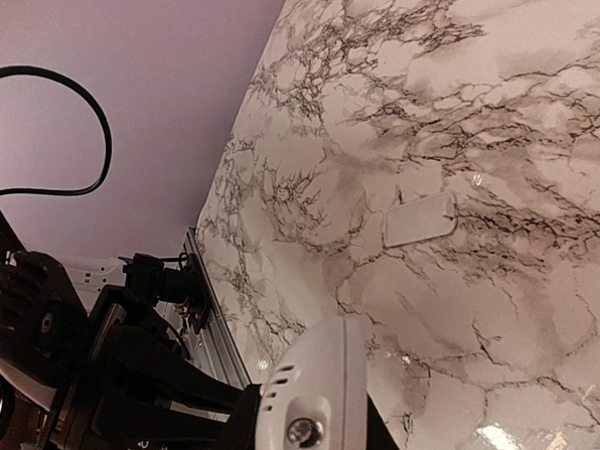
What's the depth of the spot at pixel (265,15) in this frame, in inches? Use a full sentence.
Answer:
Relative to the camera, the spot at pixel (265,15) sits at a depth of 27.0 inches.
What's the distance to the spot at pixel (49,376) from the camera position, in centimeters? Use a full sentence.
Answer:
The spot at pixel (49,376) appears at a camera distance of 9.1 centimeters.
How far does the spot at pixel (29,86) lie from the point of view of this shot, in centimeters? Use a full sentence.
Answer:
The estimated depth of the spot at pixel (29,86) from the camera is 52.8 centimeters.
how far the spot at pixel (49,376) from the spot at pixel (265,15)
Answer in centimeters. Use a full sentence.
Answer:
The direct distance between the spot at pixel (49,376) and the spot at pixel (265,15) works out to 79.4 centimeters.
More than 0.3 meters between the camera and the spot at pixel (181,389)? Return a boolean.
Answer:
False
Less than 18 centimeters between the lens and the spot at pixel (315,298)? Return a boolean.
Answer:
False
